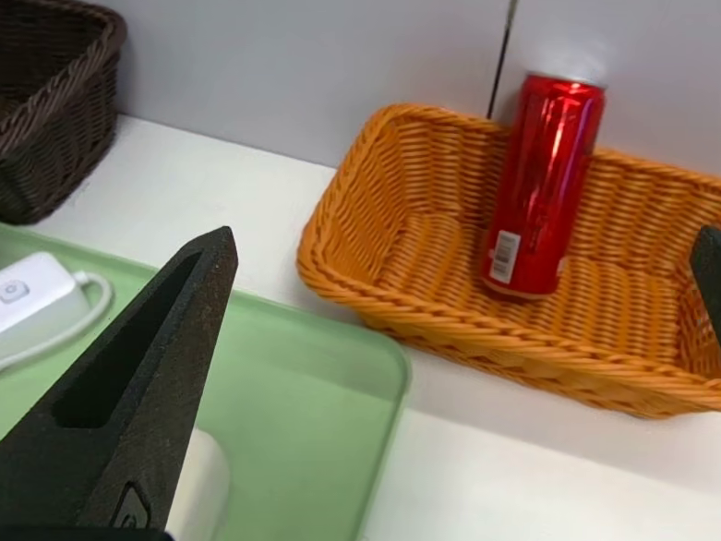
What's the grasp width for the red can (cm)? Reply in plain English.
That'd be about 5.5 centimetres.
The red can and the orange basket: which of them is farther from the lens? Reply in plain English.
The red can, I'd say.
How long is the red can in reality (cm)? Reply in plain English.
It comes to about 14.4 centimetres.
